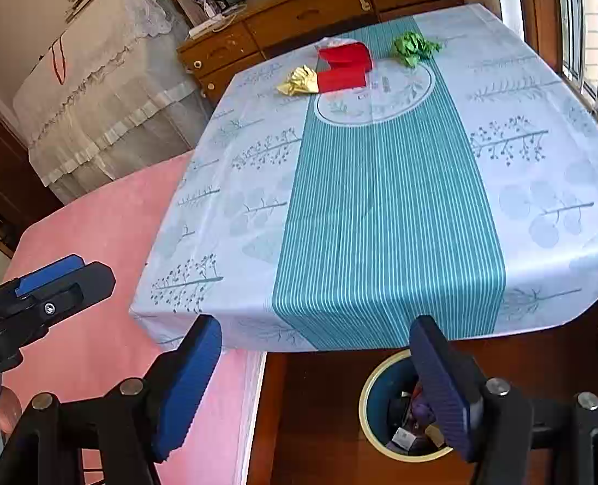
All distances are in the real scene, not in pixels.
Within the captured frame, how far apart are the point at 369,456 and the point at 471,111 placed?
0.819 meters

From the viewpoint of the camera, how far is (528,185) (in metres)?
0.285

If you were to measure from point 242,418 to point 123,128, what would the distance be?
1.508 metres

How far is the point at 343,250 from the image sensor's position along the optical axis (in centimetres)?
34.4

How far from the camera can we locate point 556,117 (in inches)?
12.08

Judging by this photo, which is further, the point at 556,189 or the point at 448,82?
the point at 448,82

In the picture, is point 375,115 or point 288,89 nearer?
point 375,115

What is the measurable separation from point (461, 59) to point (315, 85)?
0.849 ft

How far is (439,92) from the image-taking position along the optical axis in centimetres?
42.3

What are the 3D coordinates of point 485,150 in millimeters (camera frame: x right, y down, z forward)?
(213, -104, 333)

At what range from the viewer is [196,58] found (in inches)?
49.93

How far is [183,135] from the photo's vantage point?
59.07 inches

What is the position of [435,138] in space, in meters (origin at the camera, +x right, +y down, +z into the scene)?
(0.167, -0.127, 0.376)

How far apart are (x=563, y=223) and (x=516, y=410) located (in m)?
0.277

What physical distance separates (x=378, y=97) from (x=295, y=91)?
0.174 metres

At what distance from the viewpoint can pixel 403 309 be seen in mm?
307

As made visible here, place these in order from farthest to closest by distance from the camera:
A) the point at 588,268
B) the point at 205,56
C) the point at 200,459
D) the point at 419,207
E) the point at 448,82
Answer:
1. the point at 205,56
2. the point at 200,459
3. the point at 448,82
4. the point at 419,207
5. the point at 588,268

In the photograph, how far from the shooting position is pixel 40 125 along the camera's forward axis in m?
1.658

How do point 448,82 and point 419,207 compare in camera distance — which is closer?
point 419,207

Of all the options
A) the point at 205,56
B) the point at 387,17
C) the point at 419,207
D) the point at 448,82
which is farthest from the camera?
the point at 205,56

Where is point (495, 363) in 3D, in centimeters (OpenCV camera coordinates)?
(49.7, 31.8, 71.5)

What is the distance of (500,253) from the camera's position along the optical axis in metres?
0.265

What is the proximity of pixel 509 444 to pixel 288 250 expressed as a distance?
13.07 inches
